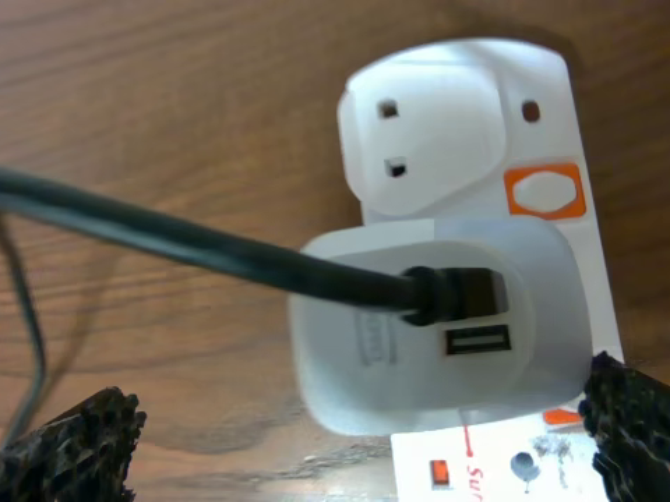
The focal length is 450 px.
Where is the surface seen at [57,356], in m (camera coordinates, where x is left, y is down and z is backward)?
(0.128, 0.049, -0.209)

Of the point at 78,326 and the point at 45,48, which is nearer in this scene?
the point at 78,326

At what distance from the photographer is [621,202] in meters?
0.14

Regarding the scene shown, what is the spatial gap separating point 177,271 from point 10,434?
0.390 ft

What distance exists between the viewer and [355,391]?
10.2 cm

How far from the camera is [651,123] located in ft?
0.46

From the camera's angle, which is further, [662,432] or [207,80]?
[207,80]

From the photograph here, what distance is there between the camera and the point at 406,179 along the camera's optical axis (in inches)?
5.25

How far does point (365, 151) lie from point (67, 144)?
16.2 cm

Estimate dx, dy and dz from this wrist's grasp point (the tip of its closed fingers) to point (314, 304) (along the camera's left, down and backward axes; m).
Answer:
(0.006, -0.022, -0.012)

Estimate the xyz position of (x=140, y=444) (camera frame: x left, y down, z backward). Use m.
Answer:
(0.082, 0.081, -0.191)

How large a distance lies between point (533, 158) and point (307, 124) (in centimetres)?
8.7

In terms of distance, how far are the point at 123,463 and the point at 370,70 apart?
4.83 inches

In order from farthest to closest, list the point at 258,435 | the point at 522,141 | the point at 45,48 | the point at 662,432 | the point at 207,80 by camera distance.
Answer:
1. the point at 45,48
2. the point at 207,80
3. the point at 258,435
4. the point at 522,141
5. the point at 662,432

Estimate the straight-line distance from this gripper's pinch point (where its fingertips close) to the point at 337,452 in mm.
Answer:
78

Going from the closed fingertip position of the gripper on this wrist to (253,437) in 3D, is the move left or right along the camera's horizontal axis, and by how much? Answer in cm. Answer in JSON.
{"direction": "left", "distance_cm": 3.2}

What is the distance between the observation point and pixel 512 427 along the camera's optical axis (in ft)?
0.40

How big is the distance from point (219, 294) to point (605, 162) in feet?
0.48

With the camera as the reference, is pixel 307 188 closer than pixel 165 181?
Yes

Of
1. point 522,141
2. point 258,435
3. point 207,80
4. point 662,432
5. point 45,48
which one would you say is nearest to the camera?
point 662,432

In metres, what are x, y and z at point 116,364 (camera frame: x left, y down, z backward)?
(0.095, 0.050, -0.198)

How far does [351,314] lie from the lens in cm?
10.3

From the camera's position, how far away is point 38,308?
0.22m

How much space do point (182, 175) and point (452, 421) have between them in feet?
0.49

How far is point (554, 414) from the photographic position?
0.387 feet

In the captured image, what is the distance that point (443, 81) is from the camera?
13.2 centimetres

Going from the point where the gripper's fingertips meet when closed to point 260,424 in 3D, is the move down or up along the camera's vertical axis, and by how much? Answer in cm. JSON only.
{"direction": "down", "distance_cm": 3.2}
